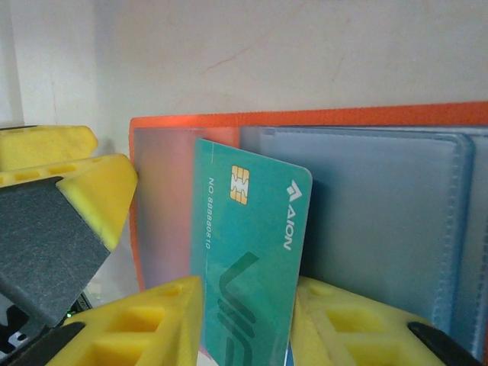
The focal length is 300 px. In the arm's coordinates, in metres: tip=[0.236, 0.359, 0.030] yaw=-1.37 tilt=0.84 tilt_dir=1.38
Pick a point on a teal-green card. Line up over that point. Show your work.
Teal-green card: pixel (252, 252)
Going straight down, the gripper lands at: (247, 289)
Error right in the image: about 0.001 m
Error up in the image: about 0.013 m
Image right, in the arm's axes = (cos(yaw), sin(yaw)) = (cos(-1.37), sin(-1.37)) = (0.199, -0.980)
Image up, in the arm's axes = (-sin(yaw), cos(yaw)) = (0.980, 0.199)
Move = error right * image right + error up * image up = 0.001 * (0.199, -0.980) + 0.013 * (0.980, 0.199) = (0.013, 0.002) m
Target = tip + move = (0.236, 0.359) + (0.013, 0.002) = (0.249, 0.361) m
Distance to move = sqrt(0.013^2 + 0.002^2) = 0.013 m
Lined up before the move (within 0.02 m)? 0.013 < 0.02, so yes
